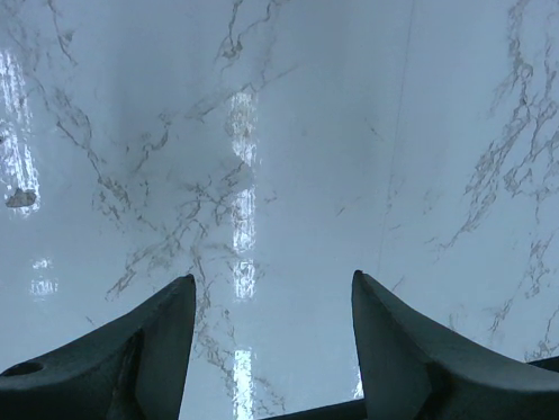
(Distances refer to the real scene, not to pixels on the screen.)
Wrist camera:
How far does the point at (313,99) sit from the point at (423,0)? about 2.6 inches
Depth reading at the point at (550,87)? about 9.4 inches
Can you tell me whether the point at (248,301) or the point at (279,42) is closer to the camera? the point at (279,42)
